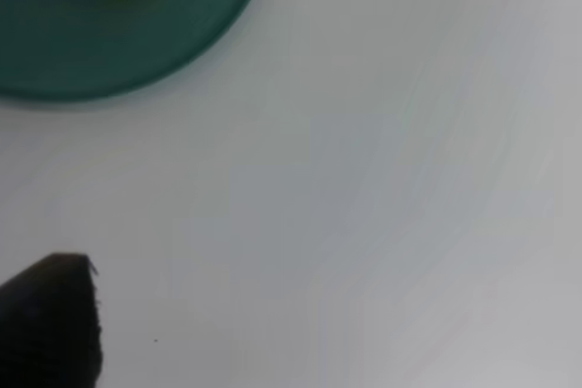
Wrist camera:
Please estimate the fingertips' distance from the plate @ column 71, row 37.

35.6 cm

